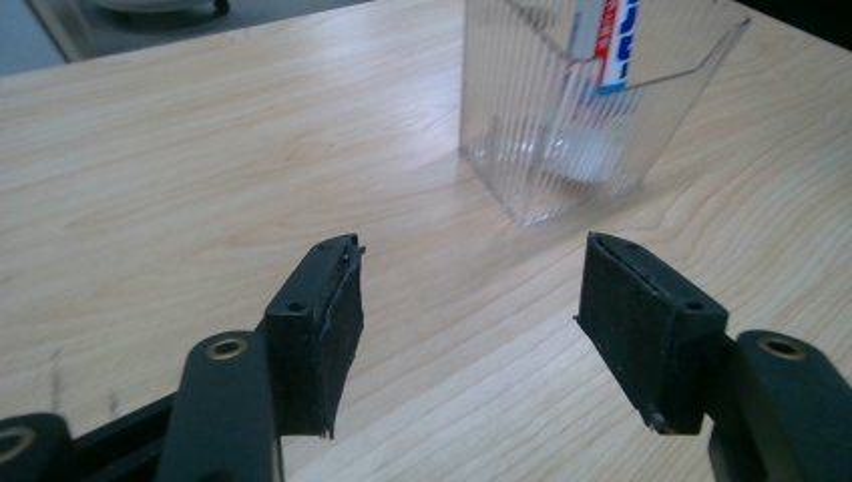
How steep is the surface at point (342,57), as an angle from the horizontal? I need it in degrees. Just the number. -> 0
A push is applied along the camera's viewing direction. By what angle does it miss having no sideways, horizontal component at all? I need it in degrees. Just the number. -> 39
